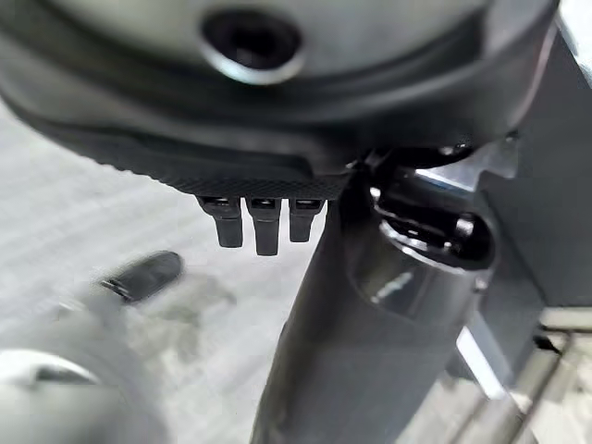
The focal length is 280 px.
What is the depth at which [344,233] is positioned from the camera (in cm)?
6.5

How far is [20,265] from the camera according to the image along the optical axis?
46.8cm

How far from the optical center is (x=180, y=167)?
6.8 centimetres

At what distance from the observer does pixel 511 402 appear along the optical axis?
0.847 metres

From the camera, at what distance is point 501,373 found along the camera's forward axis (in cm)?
63.0

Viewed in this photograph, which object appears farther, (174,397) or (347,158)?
(174,397)

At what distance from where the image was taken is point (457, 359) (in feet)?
2.158

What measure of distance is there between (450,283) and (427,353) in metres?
0.017

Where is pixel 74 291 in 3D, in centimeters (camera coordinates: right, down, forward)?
(-41.3, 10.5, 49.1)

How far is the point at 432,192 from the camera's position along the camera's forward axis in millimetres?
60

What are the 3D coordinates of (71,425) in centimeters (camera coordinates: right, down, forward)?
(-12.8, 10.4, 14.8)

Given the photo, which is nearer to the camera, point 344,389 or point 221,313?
point 344,389

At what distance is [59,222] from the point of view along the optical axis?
19.59 inches

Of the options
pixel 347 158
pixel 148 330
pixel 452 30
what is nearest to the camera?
pixel 452 30

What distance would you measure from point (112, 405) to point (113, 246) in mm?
429

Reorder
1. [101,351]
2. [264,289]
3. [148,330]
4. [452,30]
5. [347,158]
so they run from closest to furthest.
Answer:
[452,30], [347,158], [101,351], [148,330], [264,289]

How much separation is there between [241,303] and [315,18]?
23.87 inches

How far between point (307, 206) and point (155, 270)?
1.594 ft

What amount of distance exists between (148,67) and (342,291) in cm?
5.6

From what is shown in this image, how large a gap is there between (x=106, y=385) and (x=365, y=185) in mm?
228

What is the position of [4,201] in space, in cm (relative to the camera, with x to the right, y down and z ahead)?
(-52.3, -5.3, 47.1)

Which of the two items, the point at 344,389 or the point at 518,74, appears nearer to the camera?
the point at 518,74
